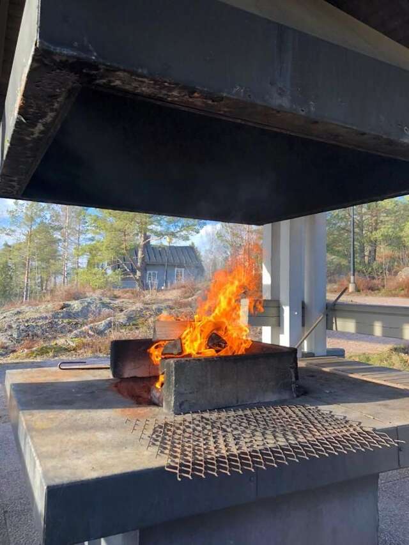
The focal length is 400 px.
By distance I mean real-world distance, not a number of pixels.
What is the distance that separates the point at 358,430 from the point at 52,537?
50.5 inches

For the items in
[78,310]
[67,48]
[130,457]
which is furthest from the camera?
[78,310]

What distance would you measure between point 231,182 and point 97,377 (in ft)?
5.22

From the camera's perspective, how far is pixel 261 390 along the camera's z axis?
7.31 feet

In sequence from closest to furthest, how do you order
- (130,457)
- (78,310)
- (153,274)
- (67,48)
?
(67,48), (130,457), (78,310), (153,274)

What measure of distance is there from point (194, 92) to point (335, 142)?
2.18ft

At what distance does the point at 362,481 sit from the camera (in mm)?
2014

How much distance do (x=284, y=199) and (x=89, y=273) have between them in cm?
1356

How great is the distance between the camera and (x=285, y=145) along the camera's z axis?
2264 mm

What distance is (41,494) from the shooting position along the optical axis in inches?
49.5

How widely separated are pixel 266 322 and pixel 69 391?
2594mm

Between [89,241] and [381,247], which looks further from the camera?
[381,247]

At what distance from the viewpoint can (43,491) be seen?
1237mm

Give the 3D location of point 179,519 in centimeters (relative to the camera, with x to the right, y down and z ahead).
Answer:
(-10, 99, 161)

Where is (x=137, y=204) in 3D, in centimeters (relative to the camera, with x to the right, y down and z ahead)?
(-48, -48, 288)

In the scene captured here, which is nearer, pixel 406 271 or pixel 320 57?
pixel 320 57

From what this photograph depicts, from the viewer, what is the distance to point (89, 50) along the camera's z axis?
1.03m

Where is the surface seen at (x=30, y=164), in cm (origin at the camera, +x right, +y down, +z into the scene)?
(-72, -44, 167)

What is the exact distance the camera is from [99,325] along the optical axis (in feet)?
36.2

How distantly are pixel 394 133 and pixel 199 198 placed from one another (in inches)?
60.5

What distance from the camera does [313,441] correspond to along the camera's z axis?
65.6 inches

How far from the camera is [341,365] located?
3.68m
